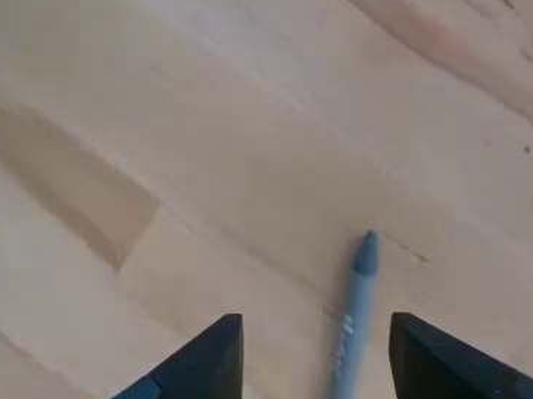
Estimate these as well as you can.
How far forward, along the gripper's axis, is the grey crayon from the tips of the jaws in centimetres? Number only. 5
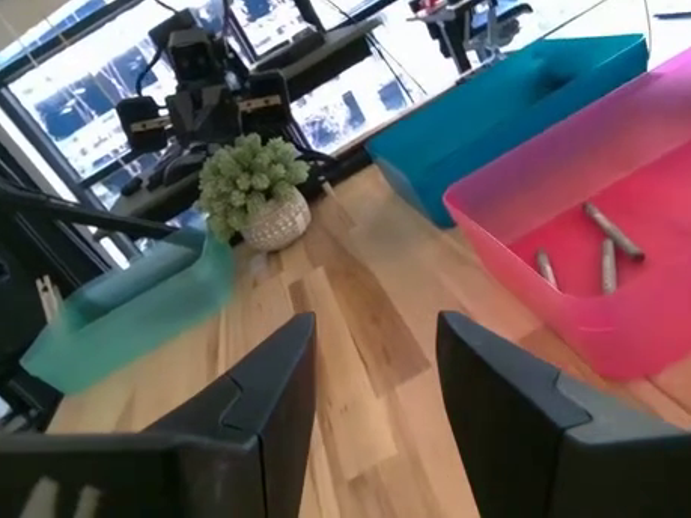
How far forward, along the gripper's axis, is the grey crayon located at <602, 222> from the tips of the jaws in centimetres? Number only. 24
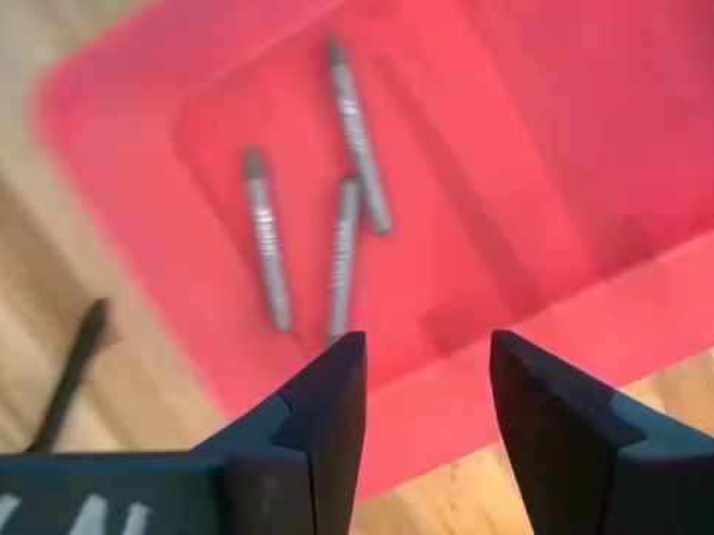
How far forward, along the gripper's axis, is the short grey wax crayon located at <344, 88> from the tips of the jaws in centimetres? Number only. 13
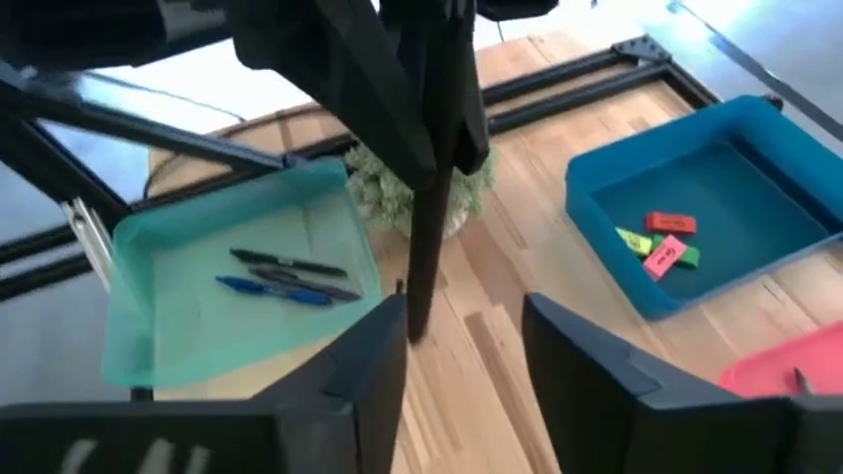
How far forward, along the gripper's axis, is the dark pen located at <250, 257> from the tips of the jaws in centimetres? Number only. 36
